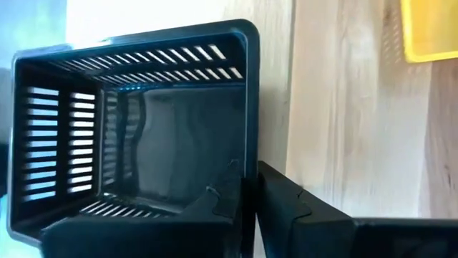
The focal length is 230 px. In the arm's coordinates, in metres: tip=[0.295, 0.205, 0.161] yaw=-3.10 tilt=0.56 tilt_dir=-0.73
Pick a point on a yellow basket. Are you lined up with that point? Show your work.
Yellow basket: at (430, 15)
Spot straight below the gripper: (302, 151)
Error right in the image ≈ 0.124 m
Error up in the image ≈ 0.136 m
Image right, in the arm's axes = (cos(yaw), sin(yaw)) = (cos(-3.10), sin(-3.10)) = (-0.999, -0.042)
Image up, in the arm's axes = (-sin(yaw), cos(yaw)) = (0.042, -0.999)
Move = error right · image right + error up · image up = 0.124 · (-0.999, -0.042) + 0.136 · (0.042, -0.999) = (-0.118, -0.141) m
Target = tip + move = (0.295, 0.205) + (-0.118, -0.141) = (0.177, 0.064) m
Length of the move = √((-0.118)² + (-0.141)²) = 0.184 m
Lined up (within 0.02 m)? 0.184 ≥ 0.02, so no
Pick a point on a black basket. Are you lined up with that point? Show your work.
Black basket: at (134, 173)
Spot straight below the gripper: (302, 151)
Error right in the image ≈ -0.131 m
Error up in the image ≈ -0.016 m
Image right, in the arm's axes = (cos(yaw), sin(yaw)) = (cos(-3.10), sin(-3.10)) = (-0.999, -0.042)
Image up, in the arm's axes = (-sin(yaw), cos(yaw)) = (0.042, -0.999)
Move = error right · image right + error up · image up = -0.131 · (-0.999, -0.042) + (-0.016) · (0.042, -0.999) = (0.130, 0.021) m
Target = tip + move = (0.295, 0.205) + (0.130, 0.021) = (0.425, 0.226) m
Length of the move = √(0.130² + 0.021²) = 0.132 m
Lined up (within 0.02 m)? 0.132 ≥ 0.02, so no
